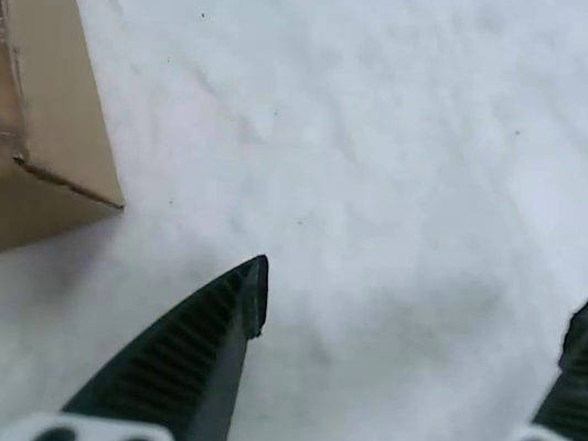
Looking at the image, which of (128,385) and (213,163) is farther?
(213,163)

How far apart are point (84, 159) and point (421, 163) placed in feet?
0.349

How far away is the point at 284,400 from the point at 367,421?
0.085 ft

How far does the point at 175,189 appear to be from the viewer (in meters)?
0.173

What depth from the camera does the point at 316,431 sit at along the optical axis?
0.496 ft

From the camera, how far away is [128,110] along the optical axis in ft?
0.594

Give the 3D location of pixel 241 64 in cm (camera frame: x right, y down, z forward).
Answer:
(-1.9, -5.6, 17.9)

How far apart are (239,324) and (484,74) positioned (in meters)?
0.118

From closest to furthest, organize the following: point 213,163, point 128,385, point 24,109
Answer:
point 128,385 → point 24,109 → point 213,163

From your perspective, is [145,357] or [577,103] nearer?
[145,357]

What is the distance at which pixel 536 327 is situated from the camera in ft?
0.489

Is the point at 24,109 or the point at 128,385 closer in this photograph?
the point at 128,385

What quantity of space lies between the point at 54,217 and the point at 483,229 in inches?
5.36

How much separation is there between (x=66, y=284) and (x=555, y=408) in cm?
15.0

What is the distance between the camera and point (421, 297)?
15.5 centimetres

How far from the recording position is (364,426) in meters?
0.150

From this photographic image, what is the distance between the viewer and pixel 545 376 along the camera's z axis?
146 mm

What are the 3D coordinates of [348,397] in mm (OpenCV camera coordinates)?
(16, 54, 152)

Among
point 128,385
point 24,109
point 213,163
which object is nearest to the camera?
point 128,385

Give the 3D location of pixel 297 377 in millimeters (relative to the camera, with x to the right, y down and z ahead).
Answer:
(1, 49, 154)

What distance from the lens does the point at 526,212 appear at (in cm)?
15.6

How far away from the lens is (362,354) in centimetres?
15.4

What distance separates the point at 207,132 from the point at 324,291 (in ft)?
0.227
